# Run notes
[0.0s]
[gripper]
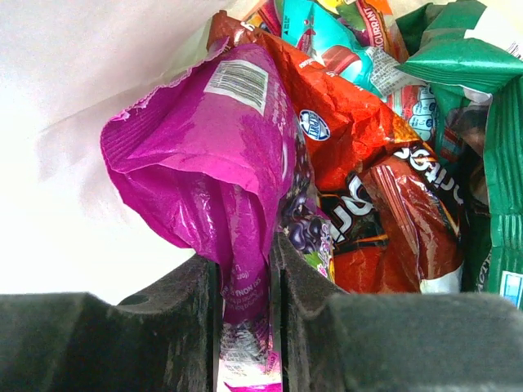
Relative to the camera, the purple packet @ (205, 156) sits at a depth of 9.4 cm.
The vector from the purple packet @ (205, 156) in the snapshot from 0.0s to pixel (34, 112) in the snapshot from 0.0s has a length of 22.1 cm.
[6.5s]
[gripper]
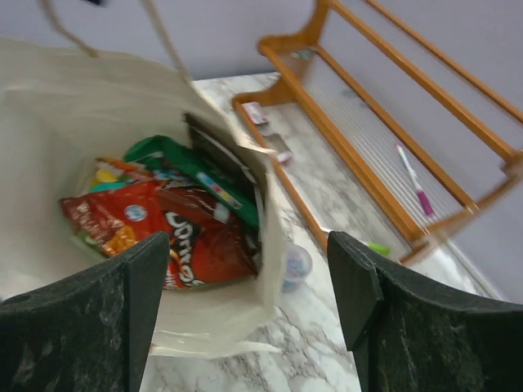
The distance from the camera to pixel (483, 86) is 42.1 cm.
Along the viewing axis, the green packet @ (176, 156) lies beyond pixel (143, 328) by 23.8 cm.
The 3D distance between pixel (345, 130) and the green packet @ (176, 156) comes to 31.5 cm.
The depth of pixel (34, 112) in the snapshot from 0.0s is 24.1 cm.
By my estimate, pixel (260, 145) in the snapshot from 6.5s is 67.3 cm from the camera.
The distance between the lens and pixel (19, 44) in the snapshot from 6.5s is 23.7 cm.
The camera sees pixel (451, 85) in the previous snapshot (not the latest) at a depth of 12.8 cm.
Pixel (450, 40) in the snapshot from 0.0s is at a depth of 12.5 cm.
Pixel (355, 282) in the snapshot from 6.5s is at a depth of 10.8 cm.
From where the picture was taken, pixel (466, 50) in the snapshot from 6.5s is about 52.7 cm away.
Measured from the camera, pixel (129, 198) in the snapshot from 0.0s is 10.9 cm away.
